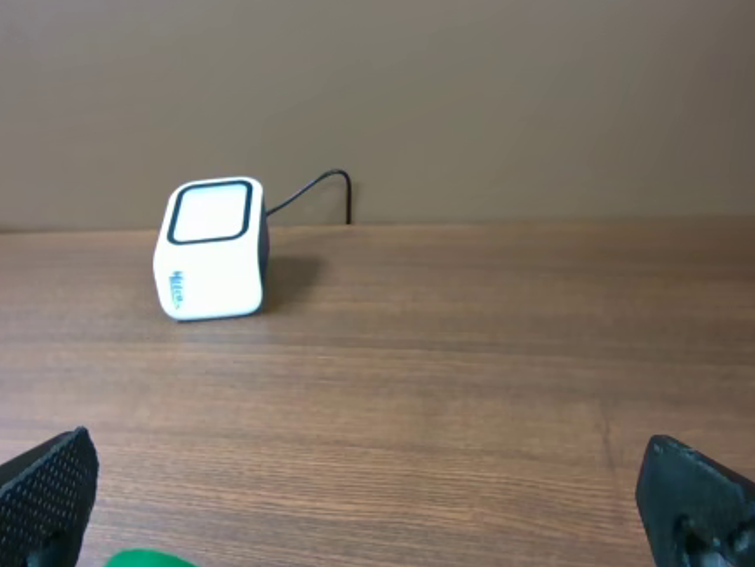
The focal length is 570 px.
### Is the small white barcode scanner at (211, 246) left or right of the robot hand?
left

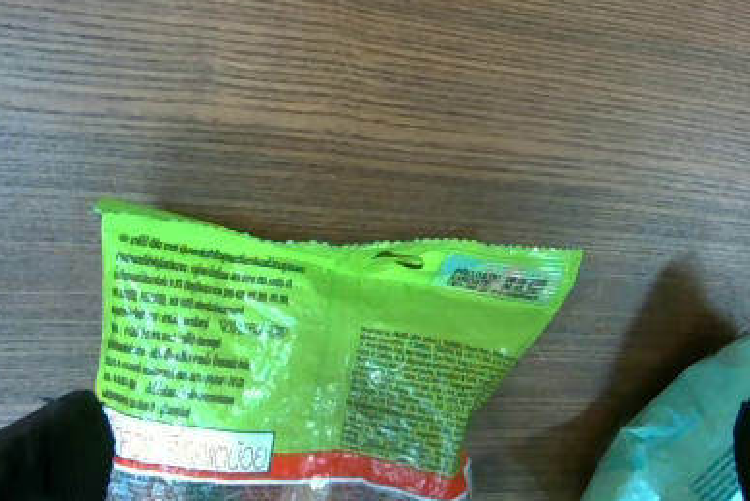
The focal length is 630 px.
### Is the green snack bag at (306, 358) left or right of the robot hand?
left

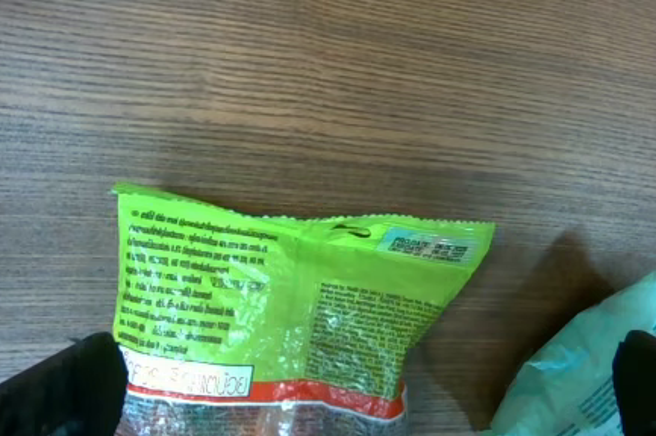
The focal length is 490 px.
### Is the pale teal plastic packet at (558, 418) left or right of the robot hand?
right

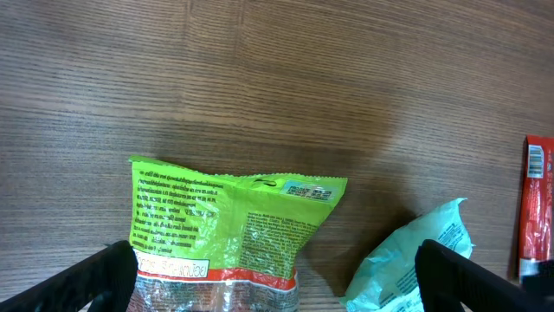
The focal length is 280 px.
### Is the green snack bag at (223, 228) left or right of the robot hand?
left

